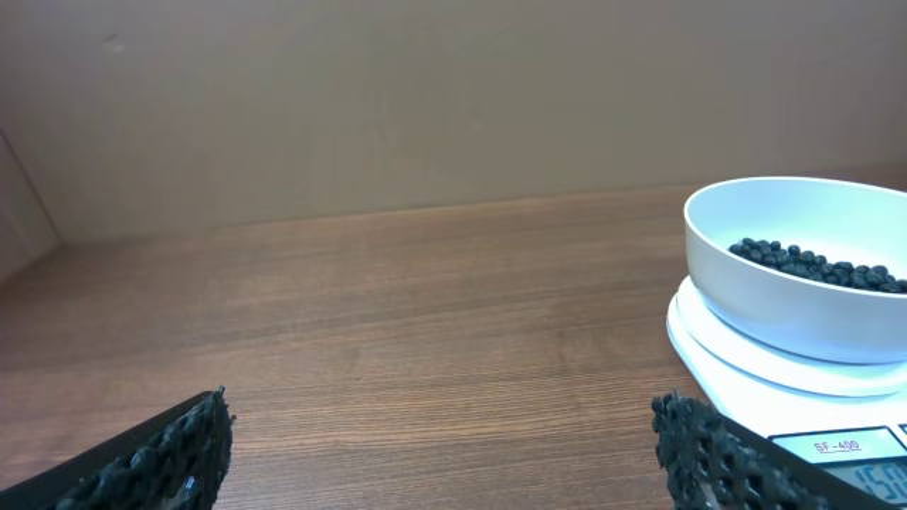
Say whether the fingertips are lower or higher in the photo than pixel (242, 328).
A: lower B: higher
A: lower
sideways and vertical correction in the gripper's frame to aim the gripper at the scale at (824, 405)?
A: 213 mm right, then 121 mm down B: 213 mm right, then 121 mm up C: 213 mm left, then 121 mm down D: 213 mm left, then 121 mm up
A: 213 mm right, then 121 mm down
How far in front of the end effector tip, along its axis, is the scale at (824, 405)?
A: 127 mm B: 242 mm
A: 127 mm
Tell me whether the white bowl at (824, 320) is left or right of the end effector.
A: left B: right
B: right
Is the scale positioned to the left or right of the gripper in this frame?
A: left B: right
B: right
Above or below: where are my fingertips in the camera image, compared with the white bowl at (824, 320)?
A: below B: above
A: below
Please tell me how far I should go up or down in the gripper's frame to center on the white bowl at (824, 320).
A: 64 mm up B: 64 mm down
B: 64 mm down
